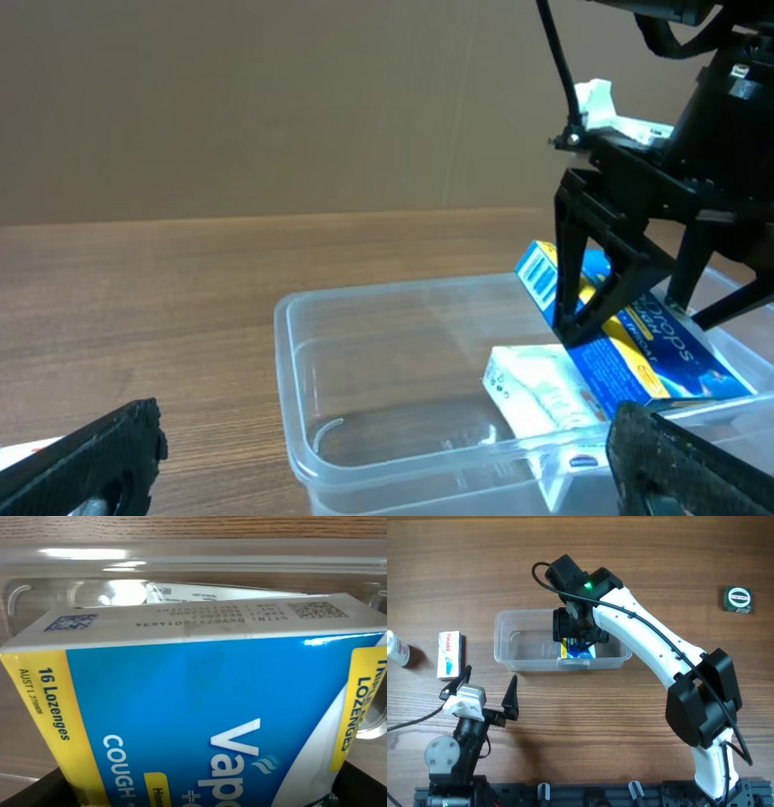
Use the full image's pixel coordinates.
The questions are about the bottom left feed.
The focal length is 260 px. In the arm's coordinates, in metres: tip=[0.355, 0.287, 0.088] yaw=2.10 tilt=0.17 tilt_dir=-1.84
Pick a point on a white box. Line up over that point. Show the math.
White box: at (200, 593)
Where the gripper would land: (231, 667)
Error right in the picture: about -0.022 m
Error up in the picture: about 0.052 m
Picture right, in the arm's axes = (cos(yaw), sin(yaw)) = (cos(2.10), sin(2.10)) = (-0.505, 0.863)
Picture up, in the arm's axes = (-sin(yaw), cos(yaw)) = (-0.863, -0.505)
Move = error right * picture right + error up * picture up = -0.022 * (-0.505, 0.863) + 0.052 * (-0.863, -0.505) = (-0.034, -0.045) m
Goal = tip + move = (0.355, 0.287) + (-0.034, -0.045) = (0.321, 0.242) m
Distance to move = sqrt((-0.034)^2 + (-0.045)^2) = 0.056 m
Lined up to begin with (within 0.02 m)? 0.056 >= 0.02, so no
